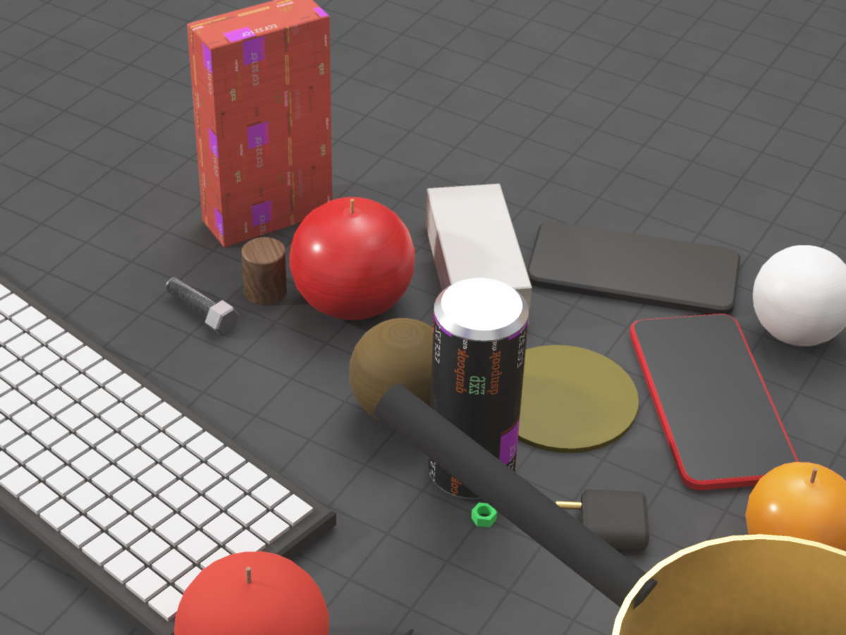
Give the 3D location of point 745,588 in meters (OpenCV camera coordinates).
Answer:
(0.169, 0.142, 0.857)

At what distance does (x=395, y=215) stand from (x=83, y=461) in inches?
10.40

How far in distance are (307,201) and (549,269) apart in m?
0.18

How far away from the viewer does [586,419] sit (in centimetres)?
102.9

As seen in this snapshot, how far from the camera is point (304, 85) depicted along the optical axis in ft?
3.65

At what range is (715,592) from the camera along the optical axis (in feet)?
2.81

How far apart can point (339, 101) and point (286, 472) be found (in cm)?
41.1

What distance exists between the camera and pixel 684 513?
0.97 m

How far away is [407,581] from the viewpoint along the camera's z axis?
3.052 ft

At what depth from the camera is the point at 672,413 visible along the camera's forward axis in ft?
3.38

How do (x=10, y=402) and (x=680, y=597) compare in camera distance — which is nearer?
(x=680, y=597)

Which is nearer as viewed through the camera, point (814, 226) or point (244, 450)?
point (244, 450)

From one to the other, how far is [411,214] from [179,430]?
0.28 metres

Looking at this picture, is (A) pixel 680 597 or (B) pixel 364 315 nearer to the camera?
(A) pixel 680 597

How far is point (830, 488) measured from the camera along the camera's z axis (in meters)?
0.91

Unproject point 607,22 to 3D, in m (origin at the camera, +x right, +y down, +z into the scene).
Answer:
(0.159, -0.254, 1.410)

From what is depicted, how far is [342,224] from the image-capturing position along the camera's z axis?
1059mm
